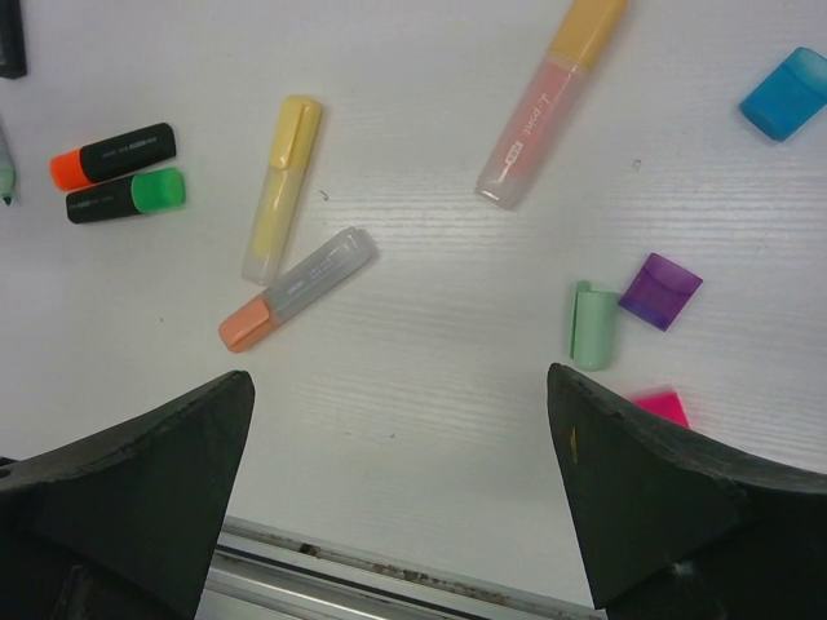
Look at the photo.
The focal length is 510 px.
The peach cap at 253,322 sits 196 mm from the gripper's fingertips.
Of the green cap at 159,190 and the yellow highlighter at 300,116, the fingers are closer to the yellow highlighter.
